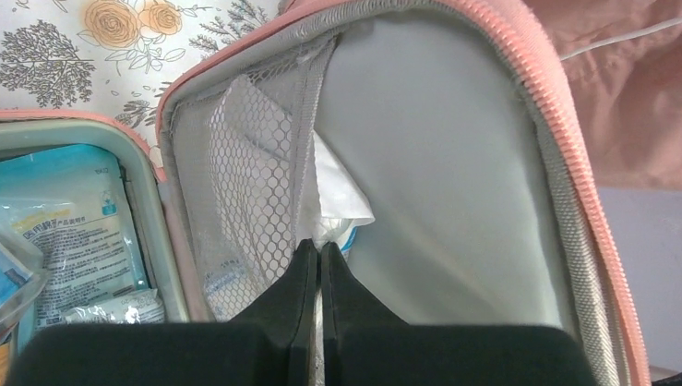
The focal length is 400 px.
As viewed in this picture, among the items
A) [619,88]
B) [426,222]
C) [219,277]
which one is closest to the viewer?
[426,222]

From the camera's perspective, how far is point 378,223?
0.488ft

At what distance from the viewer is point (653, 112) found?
15.78 inches

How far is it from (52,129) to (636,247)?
73.3 centimetres

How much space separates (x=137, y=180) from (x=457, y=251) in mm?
252

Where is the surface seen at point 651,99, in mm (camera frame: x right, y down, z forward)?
(302, -91, 394)

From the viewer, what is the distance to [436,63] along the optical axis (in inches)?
4.17

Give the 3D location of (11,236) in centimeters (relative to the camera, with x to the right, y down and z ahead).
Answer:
(-20.0, 2.7, 23.1)

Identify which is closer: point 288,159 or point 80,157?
point 288,159

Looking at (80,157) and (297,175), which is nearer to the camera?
(297,175)

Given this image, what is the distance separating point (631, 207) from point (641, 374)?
0.597 meters

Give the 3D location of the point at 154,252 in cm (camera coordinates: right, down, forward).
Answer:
(-14.0, 4.5, 29.1)

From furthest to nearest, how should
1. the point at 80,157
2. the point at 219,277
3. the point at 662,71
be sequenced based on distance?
1. the point at 662,71
2. the point at 80,157
3. the point at 219,277

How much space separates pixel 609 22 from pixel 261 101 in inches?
12.96

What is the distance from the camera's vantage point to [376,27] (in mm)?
114

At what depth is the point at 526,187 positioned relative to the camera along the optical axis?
0.102 metres

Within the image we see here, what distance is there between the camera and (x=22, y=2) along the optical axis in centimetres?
27.4

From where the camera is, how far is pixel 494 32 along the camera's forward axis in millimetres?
85

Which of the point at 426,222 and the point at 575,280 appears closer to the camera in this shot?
the point at 575,280

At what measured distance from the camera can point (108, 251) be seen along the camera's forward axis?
0.864ft

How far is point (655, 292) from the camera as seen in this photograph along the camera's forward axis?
23.89 inches

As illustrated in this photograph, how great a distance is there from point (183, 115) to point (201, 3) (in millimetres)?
210

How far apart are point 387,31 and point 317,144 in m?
0.050
